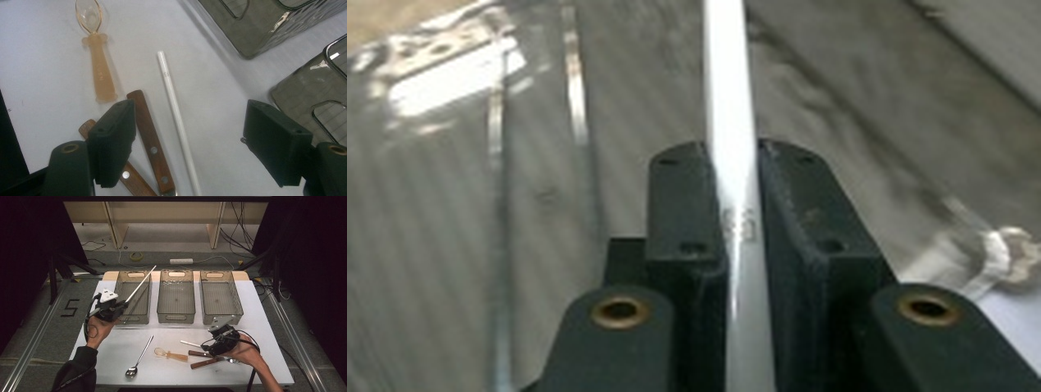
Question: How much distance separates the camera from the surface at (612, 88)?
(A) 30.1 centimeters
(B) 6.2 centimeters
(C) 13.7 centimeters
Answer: (A) 30.1 centimeters

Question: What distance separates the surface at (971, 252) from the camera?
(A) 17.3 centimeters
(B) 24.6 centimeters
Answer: (A) 17.3 centimeters

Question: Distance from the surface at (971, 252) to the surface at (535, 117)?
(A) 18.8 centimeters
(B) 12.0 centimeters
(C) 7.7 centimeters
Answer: (A) 18.8 centimeters

